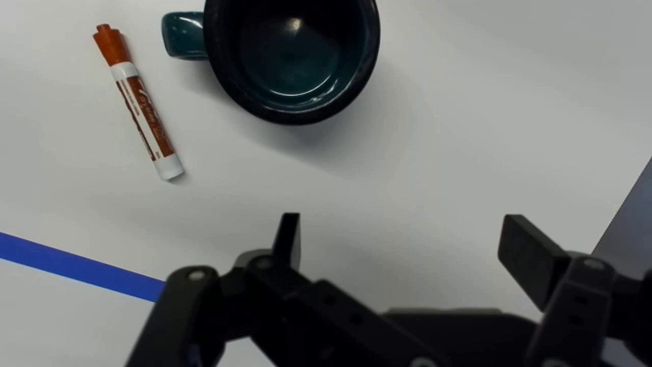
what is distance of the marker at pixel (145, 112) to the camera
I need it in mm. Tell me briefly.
The distance between the lens and the marker at pixel (145, 112) is 286 mm.

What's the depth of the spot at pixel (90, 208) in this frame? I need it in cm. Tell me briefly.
The estimated depth of the spot at pixel (90, 208) from the camera is 31.2 cm.

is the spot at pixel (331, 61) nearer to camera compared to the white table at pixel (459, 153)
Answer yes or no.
yes

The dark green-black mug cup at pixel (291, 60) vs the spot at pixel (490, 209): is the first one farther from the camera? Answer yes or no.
no

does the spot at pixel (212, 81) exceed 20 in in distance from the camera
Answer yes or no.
no

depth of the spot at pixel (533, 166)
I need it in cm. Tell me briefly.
The range from the camera to the spot at pixel (533, 166) is 35.3 cm.

